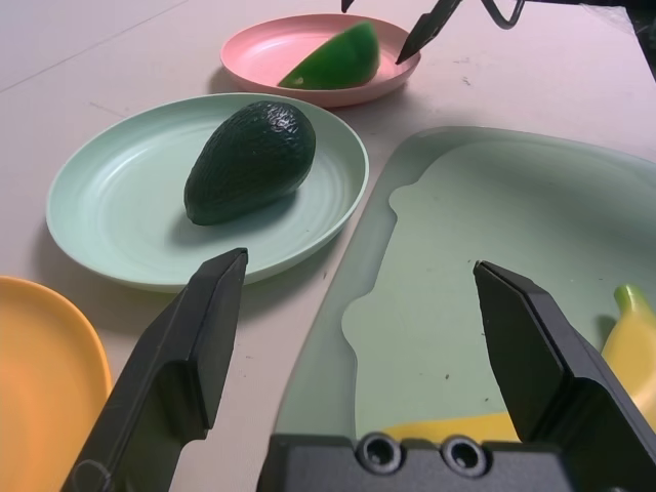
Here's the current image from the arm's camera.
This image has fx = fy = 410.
farther of the point at x=280, y=136 and the point at x=613, y=197 - The point at x=613, y=197.
the point at x=110, y=426 camera depth - 2.6 in.
viewer distance to the point at x=271, y=431 - 6.8 in.
the point at x=178, y=255 depth - 9.3 in.
farther target (the point at x=274, y=127, the point at x=468, y=28) - The point at x=468, y=28.
Euclidean the point at x=280, y=136–the point at x=613, y=197 - 9.1 in.
d(the point at x=274, y=127, the point at x=271, y=431) - 6.2 in.
